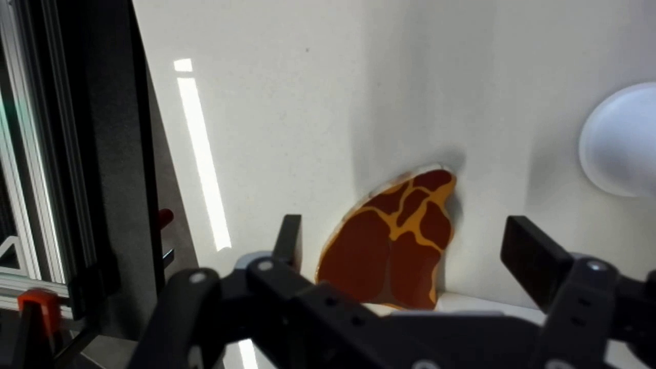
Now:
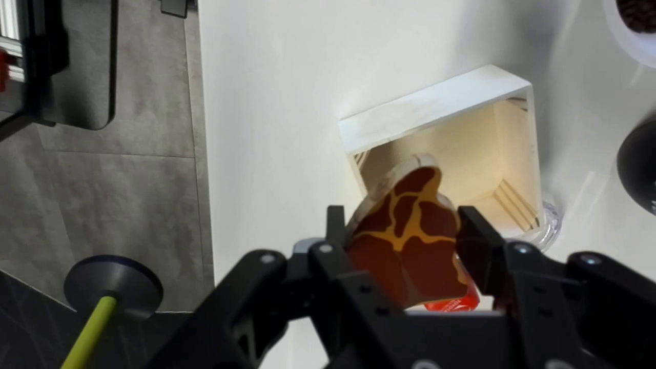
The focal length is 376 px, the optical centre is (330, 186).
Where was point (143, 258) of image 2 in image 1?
out of view
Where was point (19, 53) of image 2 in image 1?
[67, 295]
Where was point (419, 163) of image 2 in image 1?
moved
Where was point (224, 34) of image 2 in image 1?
hidden
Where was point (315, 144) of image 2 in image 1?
out of view
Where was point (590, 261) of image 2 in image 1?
on the gripper
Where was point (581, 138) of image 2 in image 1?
out of view
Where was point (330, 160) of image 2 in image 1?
out of view
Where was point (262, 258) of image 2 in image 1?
on the gripper
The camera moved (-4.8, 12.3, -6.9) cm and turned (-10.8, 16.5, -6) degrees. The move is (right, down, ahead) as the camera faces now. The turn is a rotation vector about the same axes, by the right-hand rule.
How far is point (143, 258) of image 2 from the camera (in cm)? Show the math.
In image 1: out of view, so can't triangulate
Estimated depth ≈ 145.6 cm
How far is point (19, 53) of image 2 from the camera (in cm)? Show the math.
In image 1: (67, 295)
Lens distortion: small
Without the rotation = (67, 295) rotated by (10.8, -16.5, 6) degrees = (-137, 201)
Shift in x = -137 - 19 = -156 px
Pixels from centre = -137 - 330 = -467 px
Depth = (focal length × move right - pixels from centre × move ahead) / shift = (376 × (-4.8) - (-467) × (-6.9)) / (-156) = (-1804.8 - 3222.3) / (-156) = -5027.1 / (-156) = 32.2 cm
